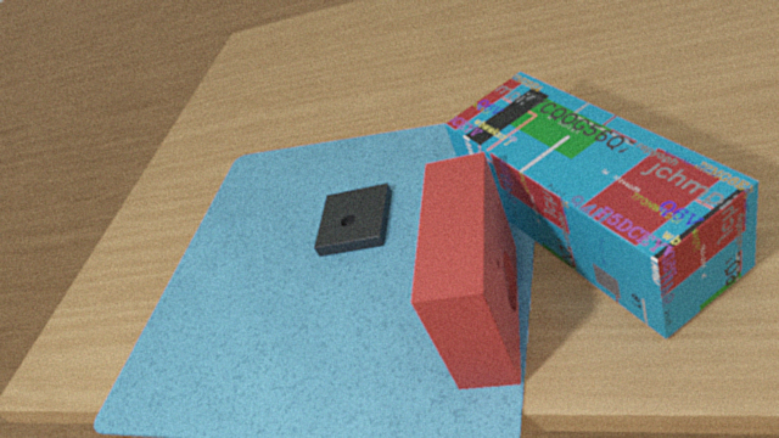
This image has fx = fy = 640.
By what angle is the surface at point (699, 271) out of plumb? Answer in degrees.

0 deg

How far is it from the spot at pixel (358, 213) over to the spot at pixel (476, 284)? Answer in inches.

9.5 inches

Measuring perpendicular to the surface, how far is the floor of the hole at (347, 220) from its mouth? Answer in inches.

0.3 inches

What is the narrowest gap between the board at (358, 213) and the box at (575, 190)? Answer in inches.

3.1 inches

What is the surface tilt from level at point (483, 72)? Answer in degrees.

0 deg

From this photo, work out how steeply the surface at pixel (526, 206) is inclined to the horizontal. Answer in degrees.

90 deg

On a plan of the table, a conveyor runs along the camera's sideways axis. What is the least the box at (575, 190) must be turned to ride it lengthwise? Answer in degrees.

59 deg

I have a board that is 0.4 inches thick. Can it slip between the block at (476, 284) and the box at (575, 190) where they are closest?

yes

